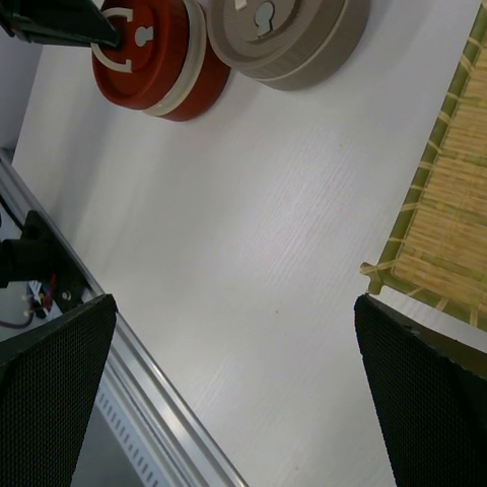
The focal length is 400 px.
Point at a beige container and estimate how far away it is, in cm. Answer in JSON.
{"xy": [288, 45], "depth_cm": 27.1}
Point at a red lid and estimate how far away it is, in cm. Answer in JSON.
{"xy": [144, 68], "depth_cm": 35.3}
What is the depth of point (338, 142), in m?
0.32
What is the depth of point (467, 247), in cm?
25.0
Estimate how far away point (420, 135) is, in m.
0.28
